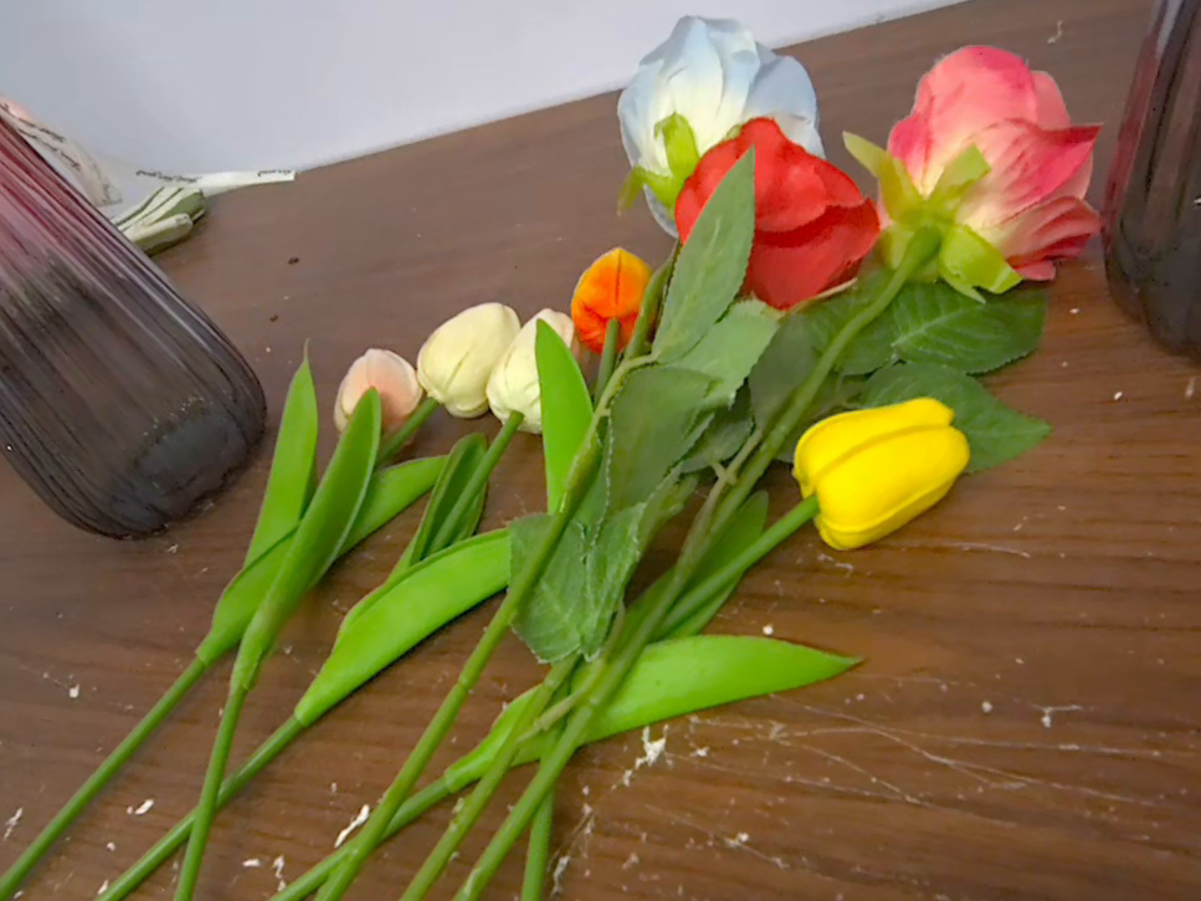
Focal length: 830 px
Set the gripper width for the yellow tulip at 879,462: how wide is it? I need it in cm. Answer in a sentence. The physical width of the yellow tulip at 879,462 comes out to 4.2 centimetres.
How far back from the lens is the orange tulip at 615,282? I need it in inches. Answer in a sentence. Seen from the camera, the orange tulip at 615,282 lies at a depth of 12.4 inches.
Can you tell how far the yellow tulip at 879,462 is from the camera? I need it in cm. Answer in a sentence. From where the picture was taken, the yellow tulip at 879,462 is about 22.2 centimetres away.
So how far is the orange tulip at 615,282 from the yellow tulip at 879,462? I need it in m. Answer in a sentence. As the crow flies, the orange tulip at 615,282 to the yellow tulip at 879,462 is 0.132 metres.
